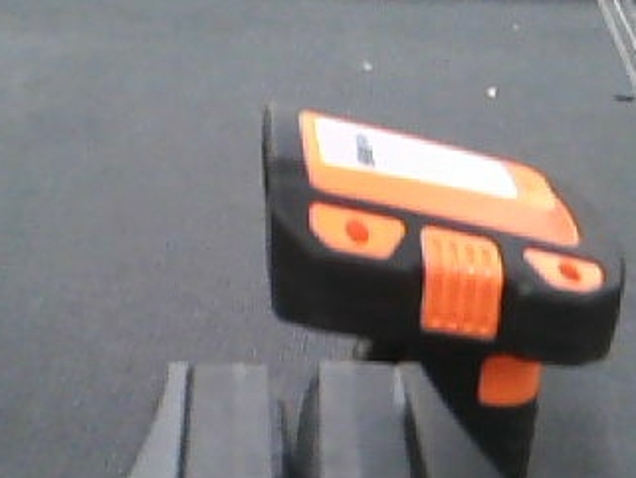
Q1. the depth at point (565, 461)?
A1. 40.9 cm.

Q2. What's the front-to-back distance from point (298, 149) to point (393, 125), relative to the camera?
A2. Approximately 38.6 cm.

Q3. Need the farther of point (70, 133) and point (107, 240) from the camera.
A3. Point (70, 133).

Q4. Kindly provide the distance between point (70, 133) and point (107, 240).
A4. Estimated: 12.8 cm.

Q5. How long would a straight line from point (393, 125) to point (450, 332) be?
A5. They're about 40.0 cm apart.

Q6. Need depth of point (343, 169) from the camera.
A6. Looks like 24.9 cm.

